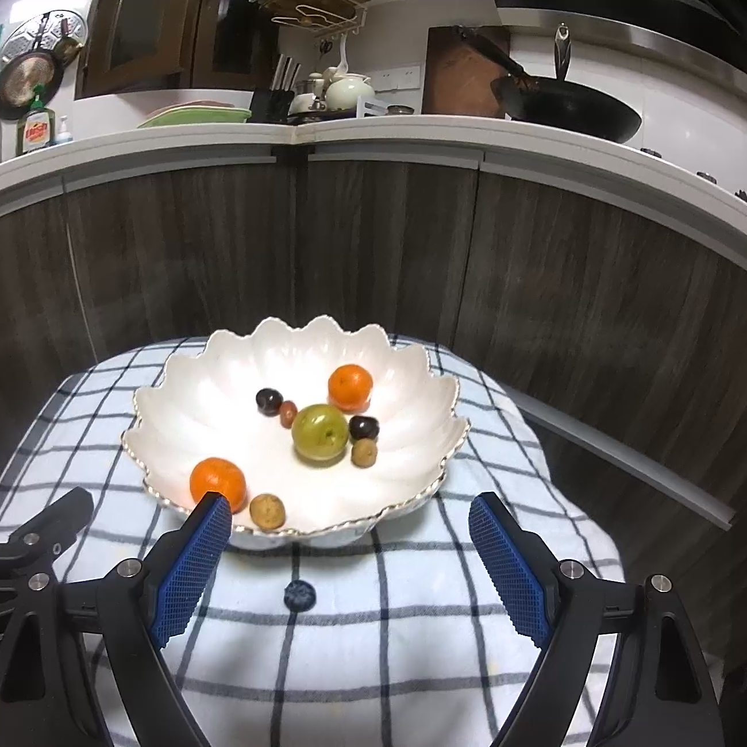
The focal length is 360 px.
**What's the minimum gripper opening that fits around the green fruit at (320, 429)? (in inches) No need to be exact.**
2 inches.

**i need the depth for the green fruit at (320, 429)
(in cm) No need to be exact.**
28 centimetres.

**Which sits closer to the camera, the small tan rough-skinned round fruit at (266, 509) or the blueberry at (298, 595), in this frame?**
The blueberry.

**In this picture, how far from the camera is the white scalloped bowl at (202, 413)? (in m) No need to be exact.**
0.34 metres.

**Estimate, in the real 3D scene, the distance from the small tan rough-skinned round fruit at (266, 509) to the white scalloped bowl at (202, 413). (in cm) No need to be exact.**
15 centimetres.

